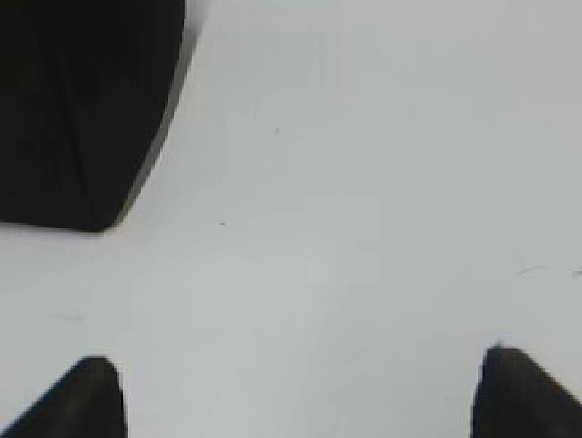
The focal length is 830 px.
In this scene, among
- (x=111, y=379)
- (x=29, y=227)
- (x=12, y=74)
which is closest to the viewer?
(x=111, y=379)

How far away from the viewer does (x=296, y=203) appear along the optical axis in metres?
0.431

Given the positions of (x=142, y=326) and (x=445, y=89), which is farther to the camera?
(x=445, y=89)

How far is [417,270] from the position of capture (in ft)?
1.332

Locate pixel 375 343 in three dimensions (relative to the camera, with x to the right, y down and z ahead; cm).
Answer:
(3.9, 5.7, 38.2)

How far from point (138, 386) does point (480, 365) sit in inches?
6.03

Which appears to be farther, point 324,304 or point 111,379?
point 324,304

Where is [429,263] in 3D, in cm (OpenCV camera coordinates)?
(6.8, 2.2, 40.8)

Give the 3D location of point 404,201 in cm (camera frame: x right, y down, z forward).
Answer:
(5.9, -0.9, 43.1)

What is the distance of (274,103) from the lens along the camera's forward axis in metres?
0.474

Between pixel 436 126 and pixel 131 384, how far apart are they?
0.215 metres

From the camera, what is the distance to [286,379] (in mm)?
372

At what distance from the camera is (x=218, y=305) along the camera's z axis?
1.296ft

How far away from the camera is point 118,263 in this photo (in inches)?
16.15

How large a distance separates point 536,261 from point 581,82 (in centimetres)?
13.1

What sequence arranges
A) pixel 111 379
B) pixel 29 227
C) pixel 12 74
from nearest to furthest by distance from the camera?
pixel 111 379
pixel 12 74
pixel 29 227

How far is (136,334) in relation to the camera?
386mm

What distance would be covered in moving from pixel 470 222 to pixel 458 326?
6.1cm

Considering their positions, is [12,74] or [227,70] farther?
[227,70]

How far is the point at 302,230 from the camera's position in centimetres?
42.1

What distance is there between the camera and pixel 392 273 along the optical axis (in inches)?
15.94

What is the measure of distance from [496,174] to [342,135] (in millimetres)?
85

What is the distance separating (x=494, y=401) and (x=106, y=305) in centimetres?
31.0
